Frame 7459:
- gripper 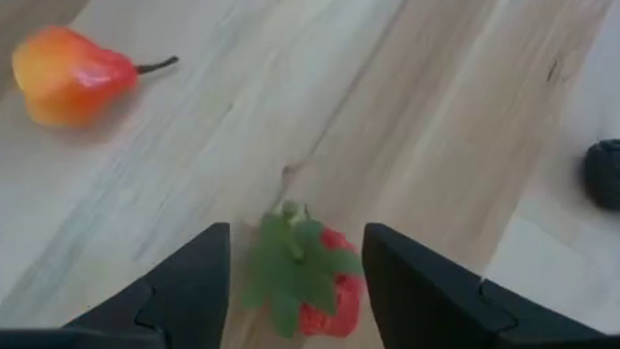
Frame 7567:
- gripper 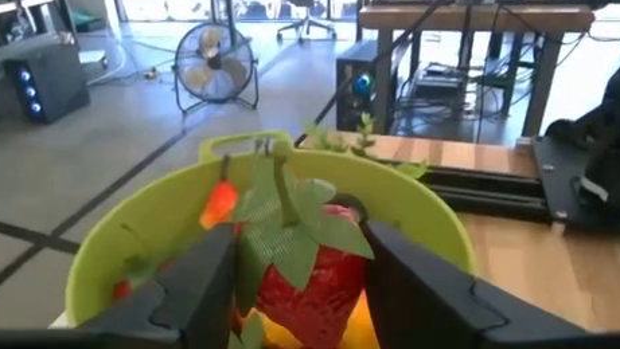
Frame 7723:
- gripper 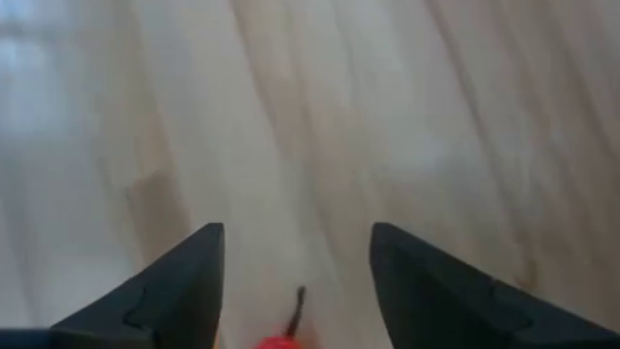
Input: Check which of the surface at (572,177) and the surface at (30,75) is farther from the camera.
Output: The surface at (30,75).
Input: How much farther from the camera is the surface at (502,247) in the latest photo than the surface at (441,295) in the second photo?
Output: 1.4 in.
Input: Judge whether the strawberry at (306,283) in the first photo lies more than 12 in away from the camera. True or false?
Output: False.
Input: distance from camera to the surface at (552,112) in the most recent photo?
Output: 3.9 in.
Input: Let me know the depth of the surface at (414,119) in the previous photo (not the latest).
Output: 101.5 in.
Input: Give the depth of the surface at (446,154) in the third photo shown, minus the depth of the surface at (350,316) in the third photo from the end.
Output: -1.0 in.
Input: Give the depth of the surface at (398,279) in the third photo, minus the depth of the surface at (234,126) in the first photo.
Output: -2.4 in.
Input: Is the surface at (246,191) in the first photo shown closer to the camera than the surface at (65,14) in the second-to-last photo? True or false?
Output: True.
